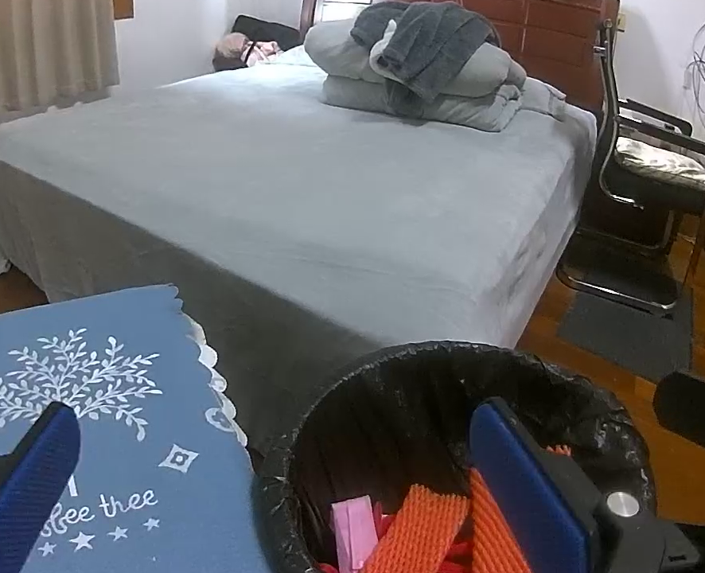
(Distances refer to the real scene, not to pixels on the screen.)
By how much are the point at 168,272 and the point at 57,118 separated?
100.1 cm

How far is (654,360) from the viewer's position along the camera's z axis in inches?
51.24

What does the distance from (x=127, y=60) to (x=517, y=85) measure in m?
1.969

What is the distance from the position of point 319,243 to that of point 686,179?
131.7cm

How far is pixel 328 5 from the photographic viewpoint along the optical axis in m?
2.519

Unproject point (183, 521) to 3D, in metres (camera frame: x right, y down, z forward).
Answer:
(-0.121, 0.181, 0.323)

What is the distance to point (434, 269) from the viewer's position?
0.734 meters

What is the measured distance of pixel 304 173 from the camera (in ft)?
3.451

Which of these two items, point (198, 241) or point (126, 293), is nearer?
point (126, 293)

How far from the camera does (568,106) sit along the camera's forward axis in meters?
2.003

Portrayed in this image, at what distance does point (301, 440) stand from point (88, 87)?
2296 millimetres

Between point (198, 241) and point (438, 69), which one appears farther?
point (438, 69)

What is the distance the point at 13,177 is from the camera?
1.141 m

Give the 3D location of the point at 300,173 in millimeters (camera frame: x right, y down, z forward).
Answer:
(-113, -252, 1062)

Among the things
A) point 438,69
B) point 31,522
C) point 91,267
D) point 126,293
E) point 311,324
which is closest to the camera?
point 31,522

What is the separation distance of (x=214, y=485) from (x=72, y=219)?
913 millimetres

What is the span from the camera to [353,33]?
1.482 metres

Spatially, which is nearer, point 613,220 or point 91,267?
point 91,267

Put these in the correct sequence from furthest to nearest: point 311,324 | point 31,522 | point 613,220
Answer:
point 613,220, point 311,324, point 31,522

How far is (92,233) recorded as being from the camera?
3.188 ft

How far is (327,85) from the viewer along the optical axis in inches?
68.38

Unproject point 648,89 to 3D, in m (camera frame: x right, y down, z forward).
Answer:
(1.498, -0.916, 1.930)

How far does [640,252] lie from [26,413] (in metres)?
2.160
